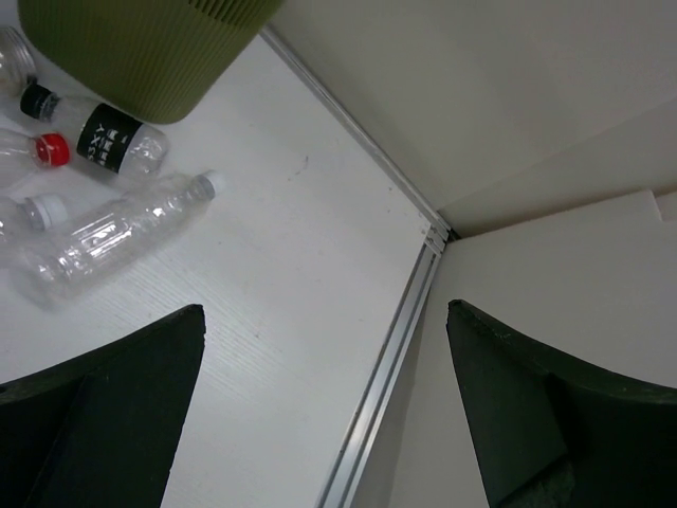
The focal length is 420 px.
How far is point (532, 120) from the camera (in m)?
0.622
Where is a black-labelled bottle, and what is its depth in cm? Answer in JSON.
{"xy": [128, 147], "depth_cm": 42.0}
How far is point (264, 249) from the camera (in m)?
0.554
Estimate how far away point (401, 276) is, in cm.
70.5
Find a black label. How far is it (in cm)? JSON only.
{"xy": [107, 134], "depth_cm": 40.9}
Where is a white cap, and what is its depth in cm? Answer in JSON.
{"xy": [50, 206], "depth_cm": 37.9}
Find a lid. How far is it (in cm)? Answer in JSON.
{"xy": [53, 150], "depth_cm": 40.3}
